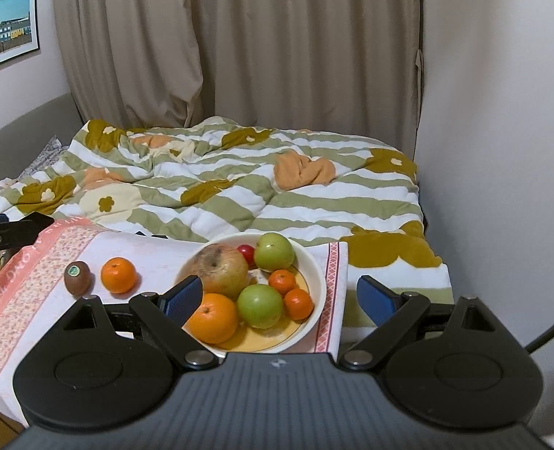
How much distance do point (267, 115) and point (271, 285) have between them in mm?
1284

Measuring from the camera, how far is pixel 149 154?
3.579ft

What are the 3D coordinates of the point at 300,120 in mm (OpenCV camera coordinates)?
(127, -565, 1396)

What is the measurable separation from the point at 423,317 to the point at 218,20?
1466 millimetres

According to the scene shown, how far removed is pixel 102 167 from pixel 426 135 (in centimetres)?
146.0

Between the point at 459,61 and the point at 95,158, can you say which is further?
the point at 95,158

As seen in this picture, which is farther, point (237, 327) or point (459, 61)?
point (459, 61)

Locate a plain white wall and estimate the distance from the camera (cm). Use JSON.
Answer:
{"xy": [492, 118], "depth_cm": 52.0}

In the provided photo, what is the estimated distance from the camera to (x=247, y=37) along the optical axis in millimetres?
1147

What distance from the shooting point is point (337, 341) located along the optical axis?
0.960ft

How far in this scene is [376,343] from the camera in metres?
0.06

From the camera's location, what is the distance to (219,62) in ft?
3.98

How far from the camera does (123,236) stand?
472 mm

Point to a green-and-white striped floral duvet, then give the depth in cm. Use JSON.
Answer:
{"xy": [237, 194], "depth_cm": 80.7}

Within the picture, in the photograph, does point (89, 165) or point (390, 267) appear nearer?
point (390, 267)

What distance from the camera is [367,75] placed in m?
1.17

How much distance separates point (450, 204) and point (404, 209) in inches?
9.76

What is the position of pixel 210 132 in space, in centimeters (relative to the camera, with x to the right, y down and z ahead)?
(-32.5, -44.8, 124.4)

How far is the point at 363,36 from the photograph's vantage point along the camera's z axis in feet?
3.41
